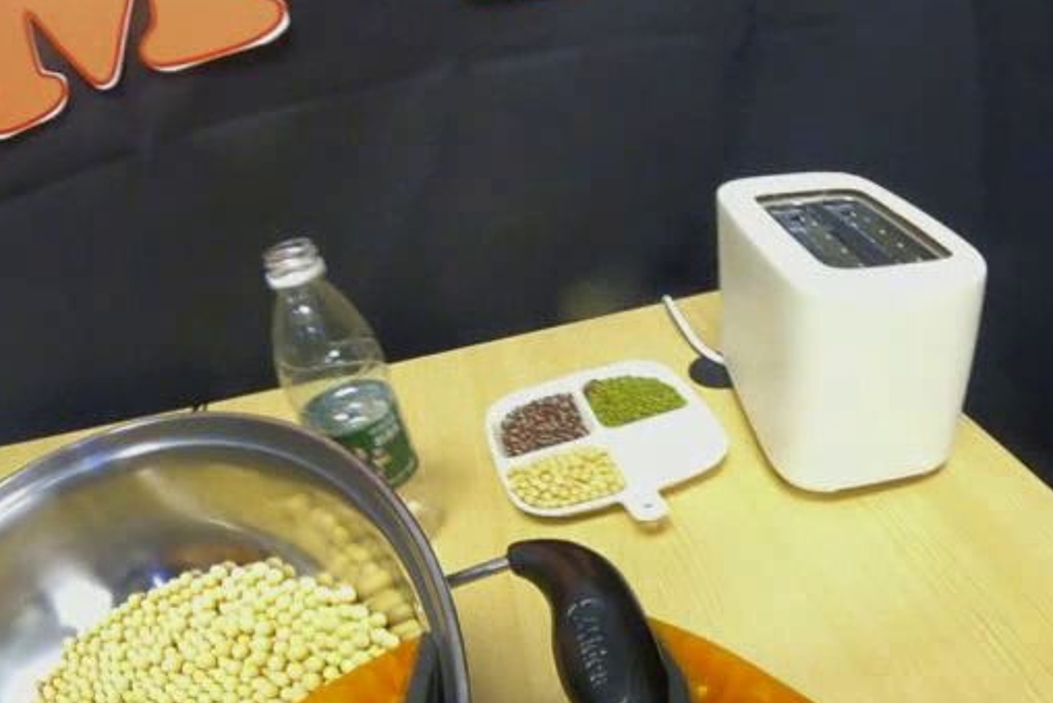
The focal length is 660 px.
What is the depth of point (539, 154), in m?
0.66
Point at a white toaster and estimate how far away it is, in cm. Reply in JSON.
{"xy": [850, 283], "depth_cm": 31.2}
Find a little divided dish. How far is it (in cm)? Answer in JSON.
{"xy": [602, 434], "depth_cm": 46.2}
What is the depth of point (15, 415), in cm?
67.0
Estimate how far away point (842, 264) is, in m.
0.34
